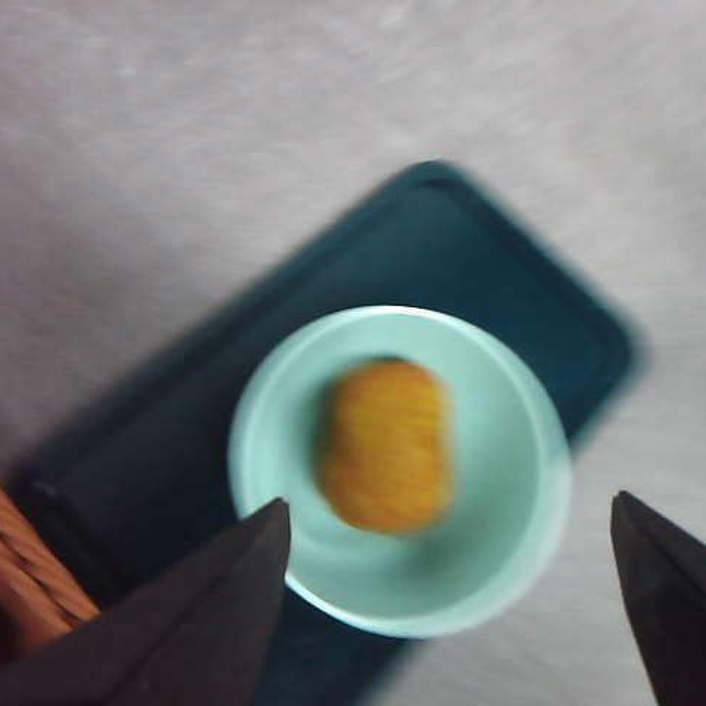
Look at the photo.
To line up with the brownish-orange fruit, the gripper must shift left.
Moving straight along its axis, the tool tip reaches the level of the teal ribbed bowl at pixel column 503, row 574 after 10.5 centimeters.
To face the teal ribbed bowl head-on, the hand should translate 1.8 centimeters right and 9.8 centimeters down.
